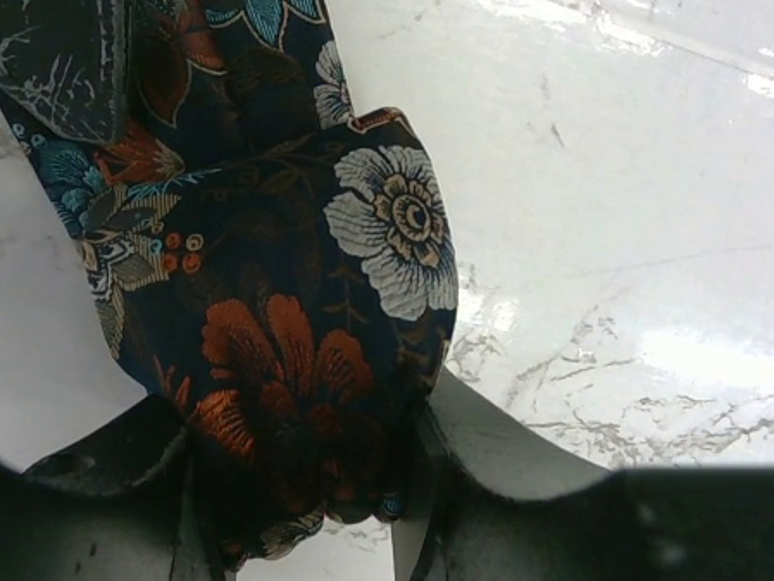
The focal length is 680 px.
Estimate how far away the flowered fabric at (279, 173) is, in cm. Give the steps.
Physical span ~ 5.4 cm
Edges: (84, 261), (403, 118)
Apparent span = sqrt((403 - 84)**2 + (261 - 118)**2) = 350 px
Depth = focal length * physical span / apparent span = 680 * 5.4 / 350 = 10.5 cm
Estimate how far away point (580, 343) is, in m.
0.170
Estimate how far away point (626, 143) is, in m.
0.157
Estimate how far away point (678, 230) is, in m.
0.165
